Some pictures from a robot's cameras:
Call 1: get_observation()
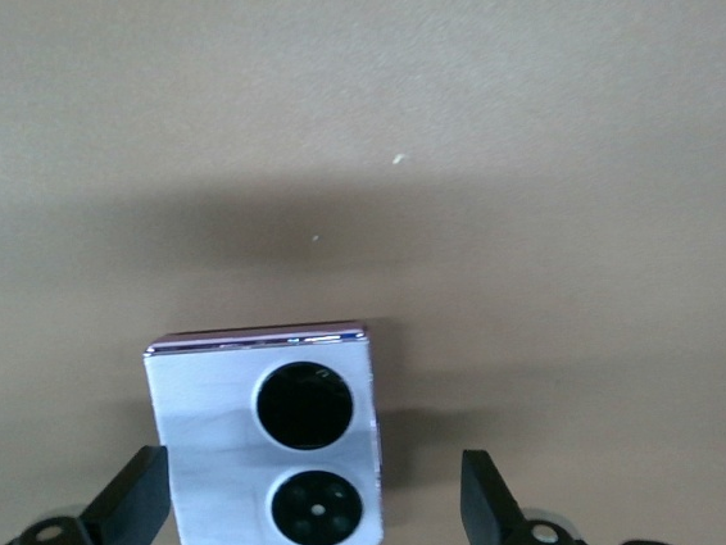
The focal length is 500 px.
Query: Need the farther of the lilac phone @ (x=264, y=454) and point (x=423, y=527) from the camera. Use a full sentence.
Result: Ranking the lilac phone @ (x=264, y=454) and point (x=423, y=527) by depth, the farther comes out as point (x=423, y=527).
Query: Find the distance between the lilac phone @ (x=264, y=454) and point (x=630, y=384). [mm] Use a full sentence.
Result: The actual distance between the lilac phone @ (x=264, y=454) and point (x=630, y=384) is close to 130 mm.
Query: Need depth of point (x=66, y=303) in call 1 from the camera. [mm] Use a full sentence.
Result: The distance from the camera to point (x=66, y=303) in call 1 is 165 mm.
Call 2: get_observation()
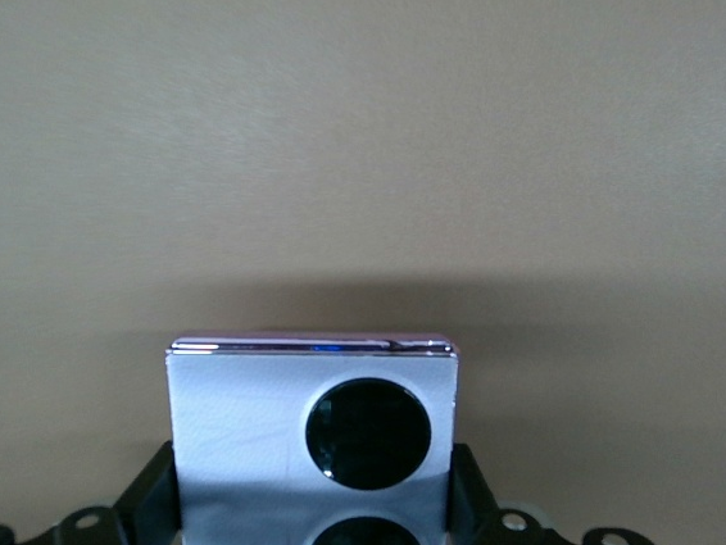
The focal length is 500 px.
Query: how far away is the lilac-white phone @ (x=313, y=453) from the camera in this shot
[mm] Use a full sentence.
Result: Seen from the camera, the lilac-white phone @ (x=313, y=453) lies at a depth of 124 mm.
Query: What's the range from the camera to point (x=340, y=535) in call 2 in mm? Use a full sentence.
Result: Seen from the camera, point (x=340, y=535) in call 2 lies at a depth of 127 mm.
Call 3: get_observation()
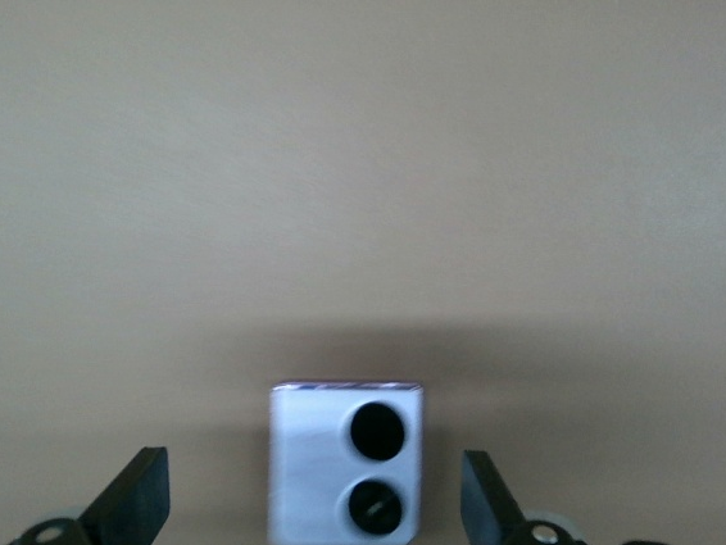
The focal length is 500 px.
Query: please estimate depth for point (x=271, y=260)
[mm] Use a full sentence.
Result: Point (x=271, y=260) is at a depth of 266 mm.
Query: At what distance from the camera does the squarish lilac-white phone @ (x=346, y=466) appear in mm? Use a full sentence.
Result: From the look of it, the squarish lilac-white phone @ (x=346, y=466) is 238 mm from the camera.
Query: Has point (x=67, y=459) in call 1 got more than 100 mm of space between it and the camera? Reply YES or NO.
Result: YES.
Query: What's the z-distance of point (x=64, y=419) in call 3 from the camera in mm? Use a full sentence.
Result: Point (x=64, y=419) in call 3 appears at a camera distance of 259 mm.
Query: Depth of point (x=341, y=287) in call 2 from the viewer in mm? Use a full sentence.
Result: Point (x=341, y=287) in call 2 has a depth from the camera of 176 mm.
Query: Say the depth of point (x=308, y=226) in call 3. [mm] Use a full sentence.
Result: Point (x=308, y=226) in call 3 sits 267 mm from the camera.
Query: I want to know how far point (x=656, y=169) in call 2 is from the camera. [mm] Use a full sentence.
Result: The distance from the camera to point (x=656, y=169) in call 2 is 181 mm.
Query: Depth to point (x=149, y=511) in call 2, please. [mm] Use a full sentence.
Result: Relative to the camera, point (x=149, y=511) in call 2 sits at a depth of 121 mm.
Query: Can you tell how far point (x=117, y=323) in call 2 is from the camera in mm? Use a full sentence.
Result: The range from the camera to point (x=117, y=323) in call 2 is 173 mm.
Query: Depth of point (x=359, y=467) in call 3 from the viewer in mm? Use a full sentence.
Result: The camera sees point (x=359, y=467) in call 3 at a depth of 239 mm.
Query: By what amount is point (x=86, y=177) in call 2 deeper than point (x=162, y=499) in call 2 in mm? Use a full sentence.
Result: The distance from the camera to point (x=86, y=177) in call 2 exceeds that to point (x=162, y=499) in call 2 by 38 mm.
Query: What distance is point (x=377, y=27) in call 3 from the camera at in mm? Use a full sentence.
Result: Along the camera's viewing axis, point (x=377, y=27) in call 3 is 265 mm out.
